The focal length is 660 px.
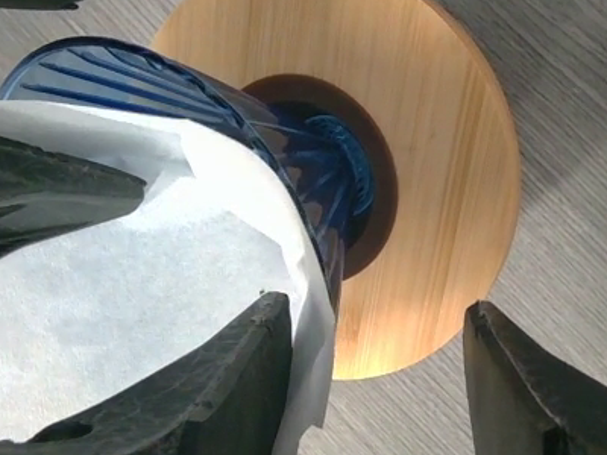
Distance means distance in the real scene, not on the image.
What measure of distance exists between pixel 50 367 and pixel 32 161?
0.057 metres

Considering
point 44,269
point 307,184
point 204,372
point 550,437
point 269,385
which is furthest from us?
point 44,269

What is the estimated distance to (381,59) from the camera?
0.163 meters

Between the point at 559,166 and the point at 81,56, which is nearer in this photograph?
the point at 81,56

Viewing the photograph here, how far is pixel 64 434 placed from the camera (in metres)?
0.078

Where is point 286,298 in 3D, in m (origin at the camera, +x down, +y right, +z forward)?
(0.015, -0.003, 0.144)

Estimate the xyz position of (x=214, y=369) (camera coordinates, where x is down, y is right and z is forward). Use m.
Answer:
(0.022, -0.013, 0.102)

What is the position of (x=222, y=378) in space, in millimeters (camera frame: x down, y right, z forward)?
(22, -12, 98)

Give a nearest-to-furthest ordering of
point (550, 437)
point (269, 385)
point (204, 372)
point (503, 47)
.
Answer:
point (550, 437), point (204, 372), point (269, 385), point (503, 47)

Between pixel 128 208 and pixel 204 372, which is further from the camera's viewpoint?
pixel 128 208

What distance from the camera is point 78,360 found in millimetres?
162

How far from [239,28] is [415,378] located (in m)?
0.180

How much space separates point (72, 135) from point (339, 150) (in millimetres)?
63

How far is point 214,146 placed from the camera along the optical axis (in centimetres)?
12.5

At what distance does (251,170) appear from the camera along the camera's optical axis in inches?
4.84

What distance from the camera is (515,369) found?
0.095 m

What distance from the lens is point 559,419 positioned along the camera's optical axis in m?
0.075

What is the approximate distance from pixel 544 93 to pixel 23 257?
17.8cm

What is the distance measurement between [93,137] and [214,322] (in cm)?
4.7

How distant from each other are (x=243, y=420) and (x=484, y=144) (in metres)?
0.091

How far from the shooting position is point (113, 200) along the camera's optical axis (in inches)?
5.99

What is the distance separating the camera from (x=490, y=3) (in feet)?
0.771

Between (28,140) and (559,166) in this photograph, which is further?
(559,166)
